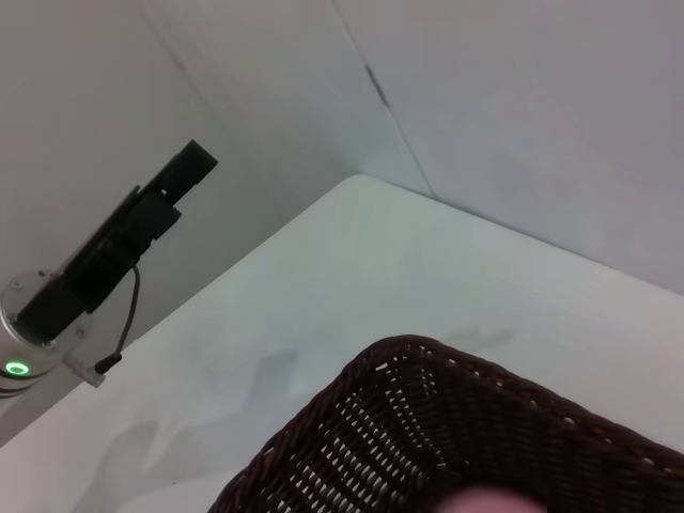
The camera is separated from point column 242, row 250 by 122 cm.
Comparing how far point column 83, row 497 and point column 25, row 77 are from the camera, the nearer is point column 83, row 497.
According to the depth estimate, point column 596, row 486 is 33 cm from the camera.
